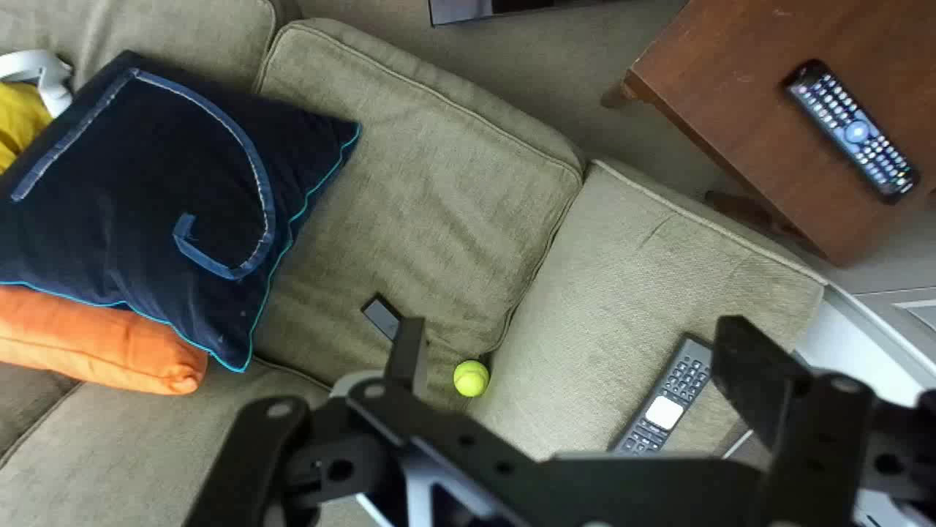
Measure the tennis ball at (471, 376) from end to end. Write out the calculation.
Real size ≈ 4.3 cm
Edge pixels: (471, 360), (471, 397)
Size in the image = 397 - 360 = 37 px
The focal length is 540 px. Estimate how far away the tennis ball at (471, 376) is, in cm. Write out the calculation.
Depth = focal length × real size / size in the image = 540 × 4.3 / 37 = 62.8 cm
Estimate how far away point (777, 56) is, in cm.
44.4
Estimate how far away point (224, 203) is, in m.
0.507
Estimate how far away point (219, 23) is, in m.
0.551
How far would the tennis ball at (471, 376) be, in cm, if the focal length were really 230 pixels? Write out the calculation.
Depth = focal length × real size / size in the image = 230 × 4.3 / 37 = 26.7 cm
